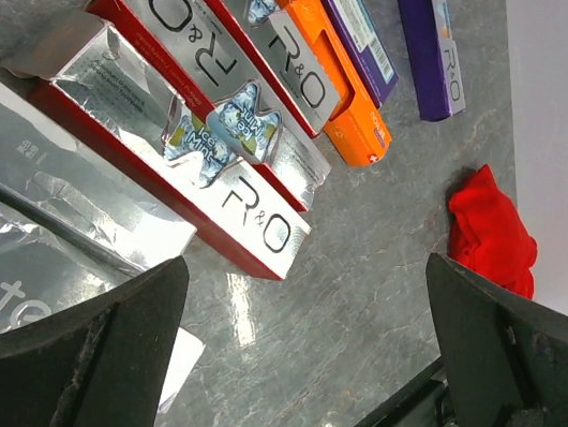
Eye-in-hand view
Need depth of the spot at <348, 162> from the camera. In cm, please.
About 41 centimeters.

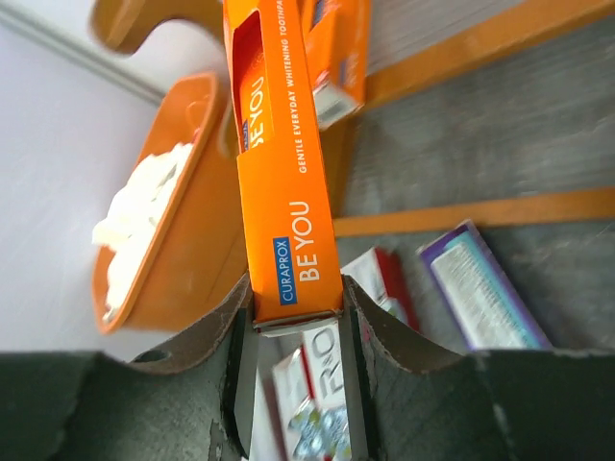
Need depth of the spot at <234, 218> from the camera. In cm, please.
About 51 centimeters.

